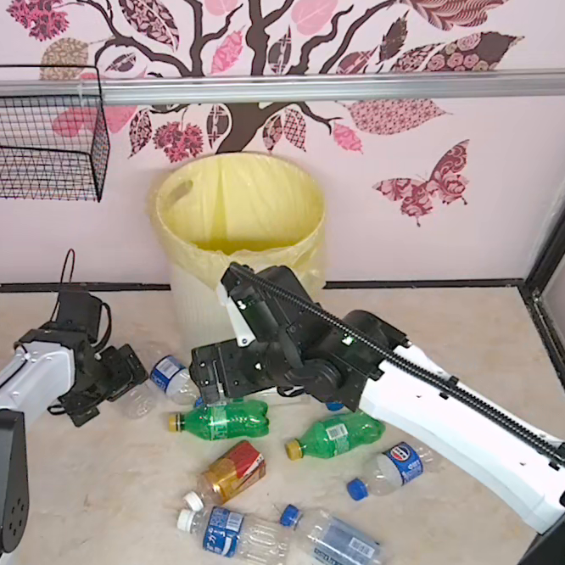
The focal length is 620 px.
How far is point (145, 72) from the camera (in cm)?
94.7
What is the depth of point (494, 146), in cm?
108.0
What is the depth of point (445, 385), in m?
0.52
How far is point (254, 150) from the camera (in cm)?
105.4
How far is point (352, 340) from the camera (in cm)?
55.3
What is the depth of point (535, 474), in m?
0.47
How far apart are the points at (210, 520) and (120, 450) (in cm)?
21.9
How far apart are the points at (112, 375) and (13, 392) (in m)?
0.31
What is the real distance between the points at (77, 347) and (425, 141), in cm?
70.6
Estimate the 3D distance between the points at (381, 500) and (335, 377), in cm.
47.4
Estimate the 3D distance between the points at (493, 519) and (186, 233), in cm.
68.5
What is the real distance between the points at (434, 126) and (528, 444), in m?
0.72
